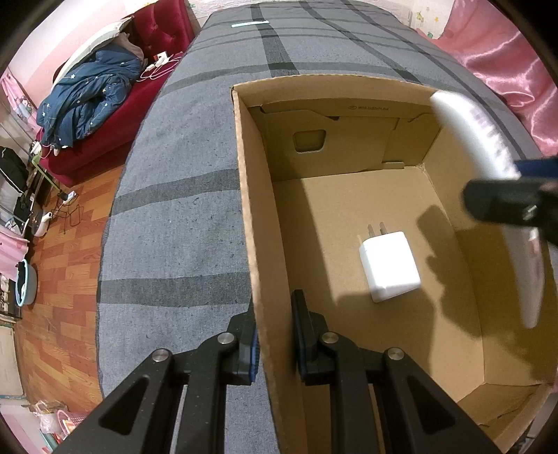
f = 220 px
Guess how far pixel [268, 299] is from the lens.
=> 0.075m.
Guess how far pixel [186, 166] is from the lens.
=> 0.237m.
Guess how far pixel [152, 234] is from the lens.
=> 0.206m.
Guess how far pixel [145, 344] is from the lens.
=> 0.162m.
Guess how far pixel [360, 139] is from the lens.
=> 0.177m.
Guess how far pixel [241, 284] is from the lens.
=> 0.180m.
